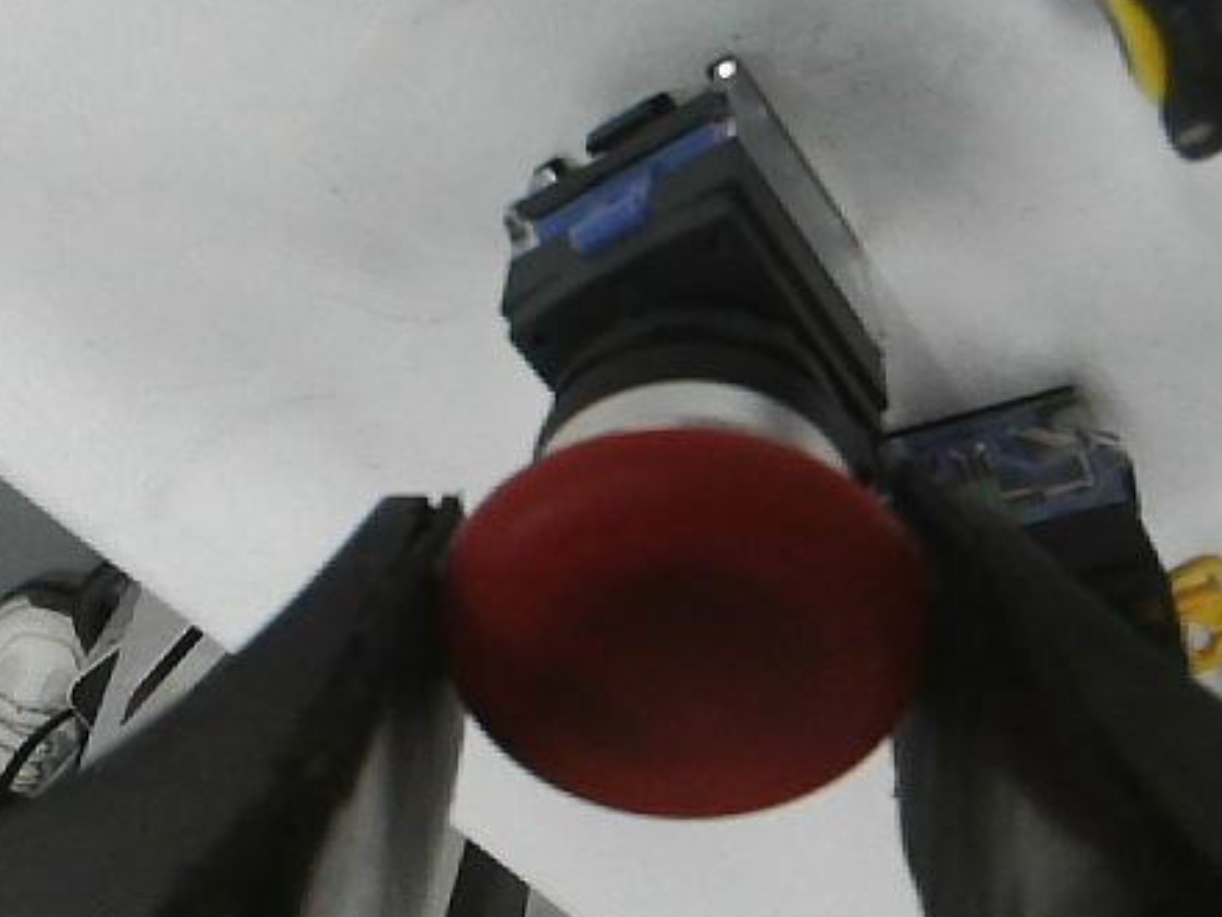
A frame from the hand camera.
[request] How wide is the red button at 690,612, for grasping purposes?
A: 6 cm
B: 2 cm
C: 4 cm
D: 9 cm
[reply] C: 4 cm
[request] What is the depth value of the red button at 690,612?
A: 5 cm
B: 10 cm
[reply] B: 10 cm
